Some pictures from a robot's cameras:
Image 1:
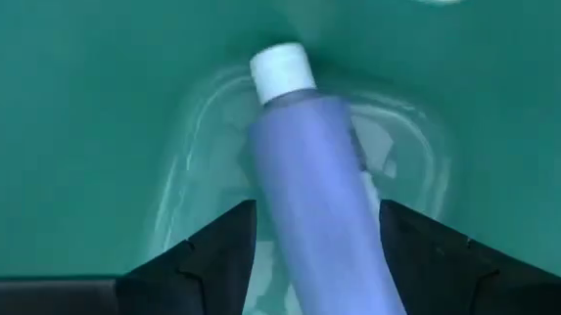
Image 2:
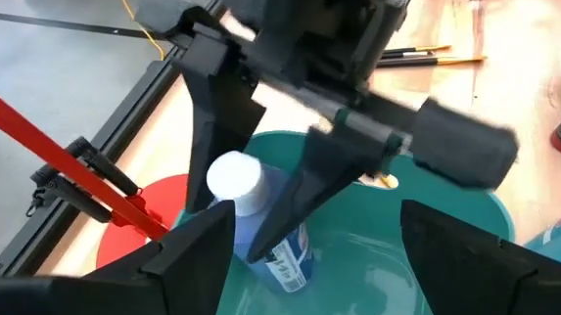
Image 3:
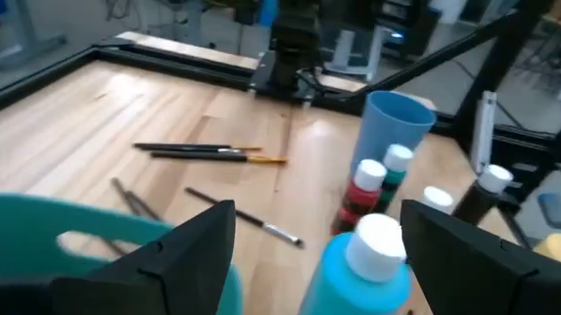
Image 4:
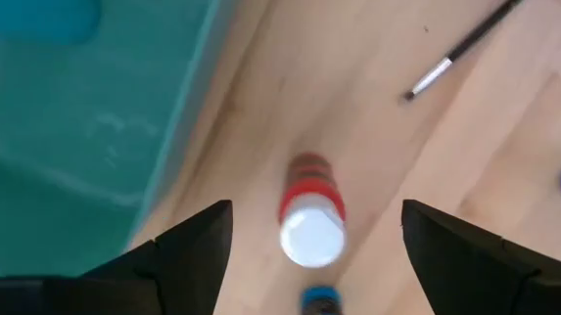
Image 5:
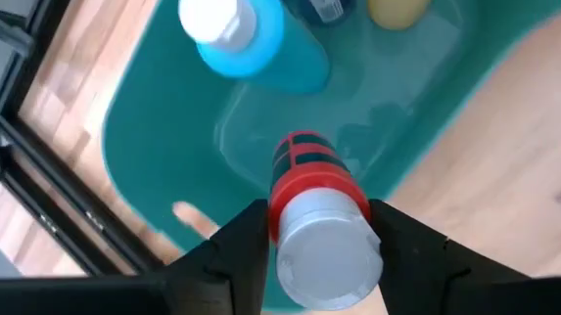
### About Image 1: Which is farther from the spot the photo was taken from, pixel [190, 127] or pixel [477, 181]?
Pixel [190, 127].

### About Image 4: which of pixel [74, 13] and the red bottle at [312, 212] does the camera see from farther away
Pixel [74, 13].

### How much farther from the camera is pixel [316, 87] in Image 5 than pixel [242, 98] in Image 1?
9.1 centimetres.

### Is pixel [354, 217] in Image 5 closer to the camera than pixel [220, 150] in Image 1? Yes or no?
Yes.

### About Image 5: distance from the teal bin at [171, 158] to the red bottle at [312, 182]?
19.8 centimetres.

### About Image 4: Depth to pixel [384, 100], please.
21.2 centimetres.

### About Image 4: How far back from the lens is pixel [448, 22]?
19.9 centimetres.

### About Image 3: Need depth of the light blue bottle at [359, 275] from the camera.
15.7 centimetres.

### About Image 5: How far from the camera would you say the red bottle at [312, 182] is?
9.7 centimetres.

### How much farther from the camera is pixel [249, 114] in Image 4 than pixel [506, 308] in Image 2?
16.2 centimetres.

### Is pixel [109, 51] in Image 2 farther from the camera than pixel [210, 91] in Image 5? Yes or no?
Yes.

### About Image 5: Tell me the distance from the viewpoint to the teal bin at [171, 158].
26.8 centimetres.

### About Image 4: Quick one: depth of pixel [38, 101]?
22.7 centimetres.

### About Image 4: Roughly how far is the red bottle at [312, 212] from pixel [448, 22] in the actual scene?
16.0 centimetres.

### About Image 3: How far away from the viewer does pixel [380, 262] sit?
14.8 centimetres.

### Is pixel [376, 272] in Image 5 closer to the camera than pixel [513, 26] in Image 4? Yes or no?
Yes.

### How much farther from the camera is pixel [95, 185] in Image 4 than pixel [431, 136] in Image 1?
6.9 centimetres.

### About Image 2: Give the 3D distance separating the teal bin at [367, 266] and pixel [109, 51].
224.7 centimetres.

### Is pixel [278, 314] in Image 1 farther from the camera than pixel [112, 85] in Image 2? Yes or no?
No.

